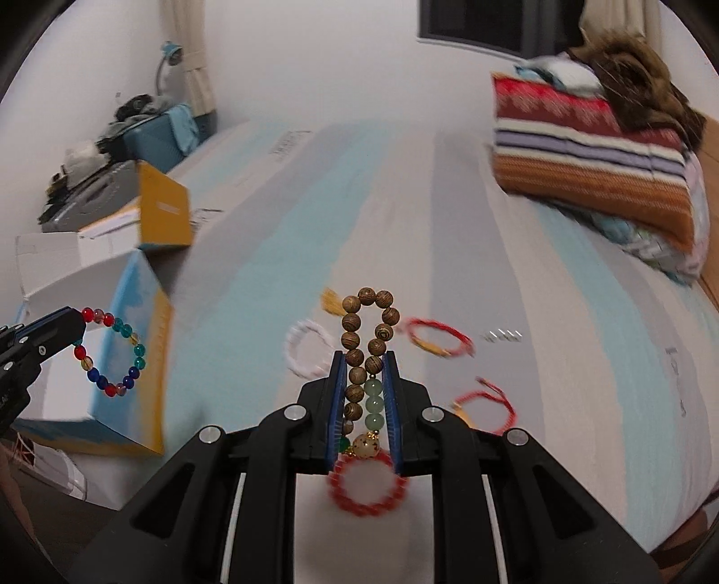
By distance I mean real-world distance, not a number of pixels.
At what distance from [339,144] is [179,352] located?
32.56 inches

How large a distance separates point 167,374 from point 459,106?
1.237 meters

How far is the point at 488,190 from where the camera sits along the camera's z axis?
672 millimetres

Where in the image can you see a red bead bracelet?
(369, 484)

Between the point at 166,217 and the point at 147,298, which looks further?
the point at 166,217

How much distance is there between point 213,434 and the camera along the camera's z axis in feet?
0.201

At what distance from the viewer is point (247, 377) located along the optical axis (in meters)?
0.283

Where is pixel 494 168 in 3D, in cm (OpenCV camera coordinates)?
(37.7, -36.8, 69.8)

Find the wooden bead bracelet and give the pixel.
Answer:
(366,324)

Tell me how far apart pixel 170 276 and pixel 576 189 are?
37.02 inches

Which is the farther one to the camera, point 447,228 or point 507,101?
point 507,101

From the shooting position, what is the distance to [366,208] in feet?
1.849

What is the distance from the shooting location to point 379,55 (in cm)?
78.8

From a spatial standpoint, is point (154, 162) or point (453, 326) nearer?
point (453, 326)

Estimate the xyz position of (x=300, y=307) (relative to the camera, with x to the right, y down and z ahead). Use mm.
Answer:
(-89, 19, 360)

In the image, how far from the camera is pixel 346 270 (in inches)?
16.45

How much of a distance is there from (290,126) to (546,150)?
965mm

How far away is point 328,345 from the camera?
1.030ft

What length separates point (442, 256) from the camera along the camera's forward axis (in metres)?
0.449
